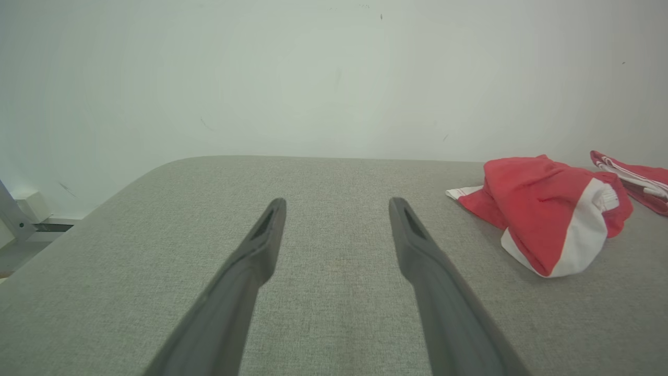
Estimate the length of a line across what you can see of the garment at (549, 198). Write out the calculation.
Actual span ~ 12.7 cm
Endpoints: (506, 157), (602, 248)
Apparent span = sqrt((602 - 506)**2 + (248 - 157)**2) = 132 px
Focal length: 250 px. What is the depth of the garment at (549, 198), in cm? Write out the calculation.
Distance from the camera = focal length * actual span / apparent span = 250 * 12.7 / 132 = 24.1 cm
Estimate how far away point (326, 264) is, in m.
0.238
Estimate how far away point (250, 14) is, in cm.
49.5
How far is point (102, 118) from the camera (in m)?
0.587
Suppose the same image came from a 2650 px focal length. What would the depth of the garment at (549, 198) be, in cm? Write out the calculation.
Distance from the camera = focal length * actual span / apparent span = 2650 * 12.7 / 132 = 255.0 cm
